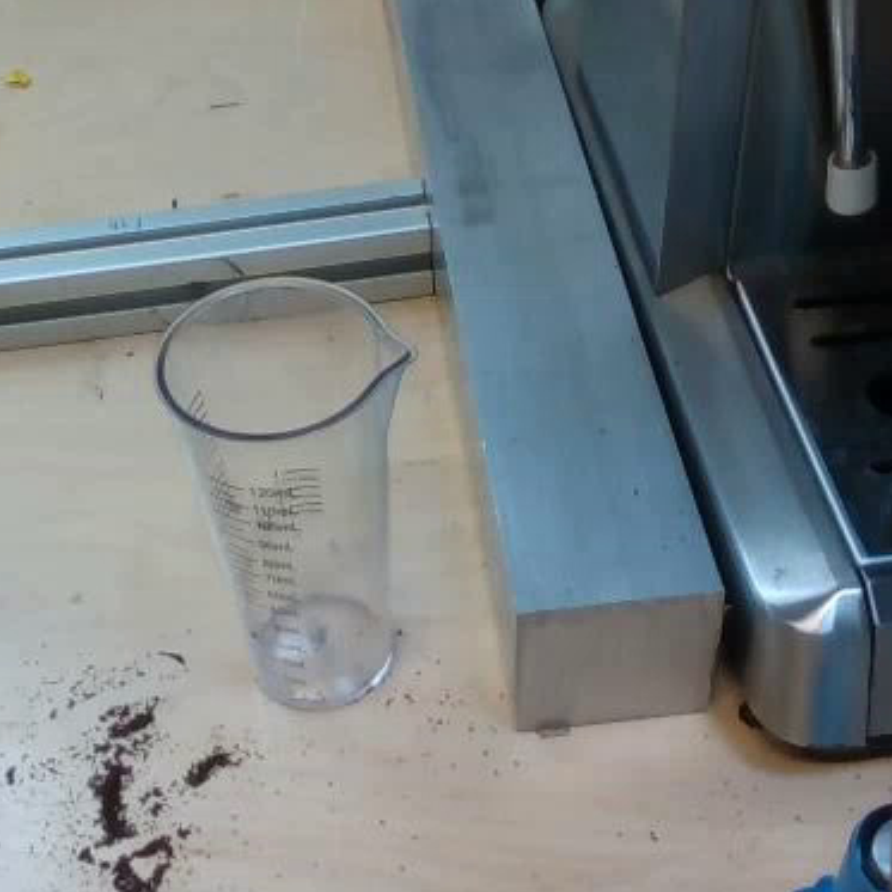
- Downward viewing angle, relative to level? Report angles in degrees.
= 45
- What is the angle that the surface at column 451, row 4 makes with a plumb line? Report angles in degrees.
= 89
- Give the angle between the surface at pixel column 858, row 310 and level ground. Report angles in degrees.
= 2
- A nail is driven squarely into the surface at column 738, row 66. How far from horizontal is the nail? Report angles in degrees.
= 3
